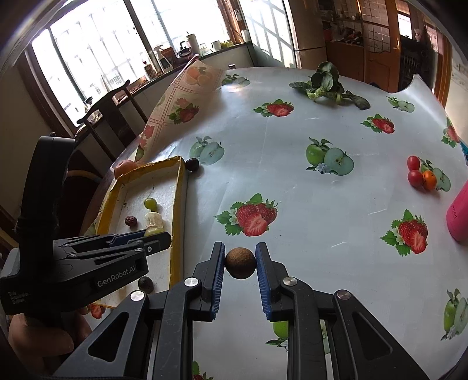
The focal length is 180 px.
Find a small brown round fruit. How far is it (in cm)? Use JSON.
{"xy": [239, 263], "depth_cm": 10.7}
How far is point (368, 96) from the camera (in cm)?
33.7
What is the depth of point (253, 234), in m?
0.253
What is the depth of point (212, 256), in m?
0.103
